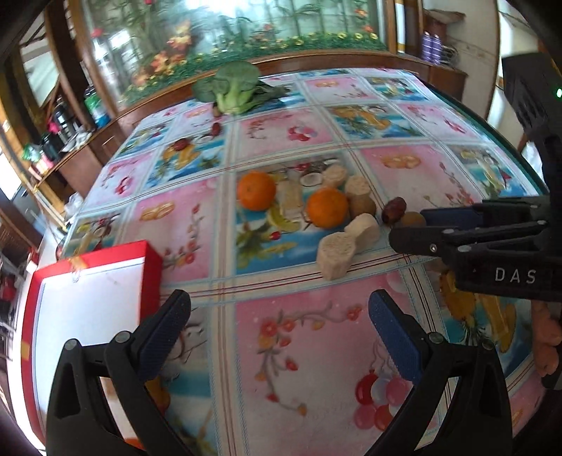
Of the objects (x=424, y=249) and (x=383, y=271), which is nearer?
(x=424, y=249)

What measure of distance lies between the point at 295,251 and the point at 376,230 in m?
0.06

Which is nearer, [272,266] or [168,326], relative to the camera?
[168,326]

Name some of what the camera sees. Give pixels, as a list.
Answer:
- red tray (91, 277)

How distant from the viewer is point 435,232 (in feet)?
0.34

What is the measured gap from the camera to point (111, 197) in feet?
0.89

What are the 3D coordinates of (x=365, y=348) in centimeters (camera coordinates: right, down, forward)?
(5.5, 7.5, 11.5)

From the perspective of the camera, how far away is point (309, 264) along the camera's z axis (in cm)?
15.9

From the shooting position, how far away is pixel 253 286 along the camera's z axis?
0.16 m

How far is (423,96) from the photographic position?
341 millimetres

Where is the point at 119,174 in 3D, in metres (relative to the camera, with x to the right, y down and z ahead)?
(-0.292, -0.105, 0.308)

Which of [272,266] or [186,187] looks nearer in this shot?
[272,266]

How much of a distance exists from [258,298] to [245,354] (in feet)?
0.14

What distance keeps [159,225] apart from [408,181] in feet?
0.89

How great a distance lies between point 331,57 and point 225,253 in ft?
4.18

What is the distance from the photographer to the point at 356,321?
0.13 meters

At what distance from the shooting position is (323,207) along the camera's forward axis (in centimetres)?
15.8

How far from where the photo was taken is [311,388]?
10.6 cm
